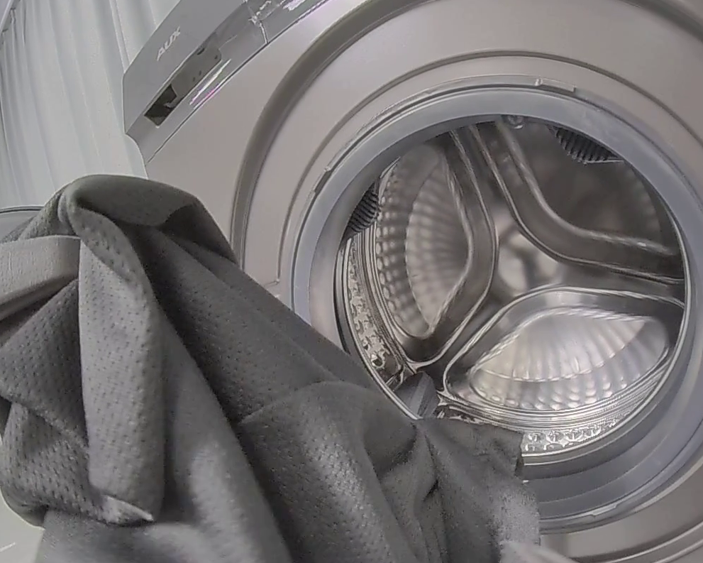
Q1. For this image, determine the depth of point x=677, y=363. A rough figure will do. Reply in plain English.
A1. It's 22cm away.

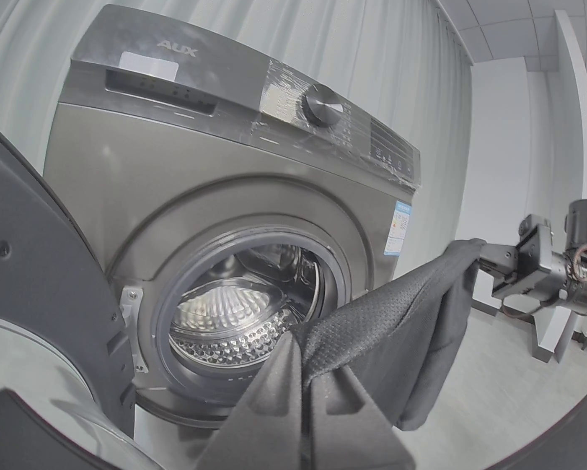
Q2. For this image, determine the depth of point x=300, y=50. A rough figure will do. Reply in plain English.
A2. It's 74cm away.

